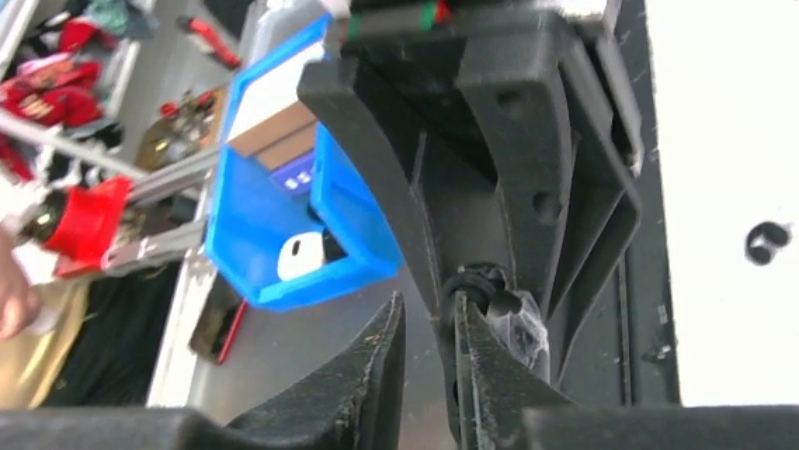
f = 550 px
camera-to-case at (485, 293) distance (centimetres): 16.1
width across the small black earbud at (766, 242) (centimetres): 2.8
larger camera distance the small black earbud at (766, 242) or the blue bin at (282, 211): blue bin
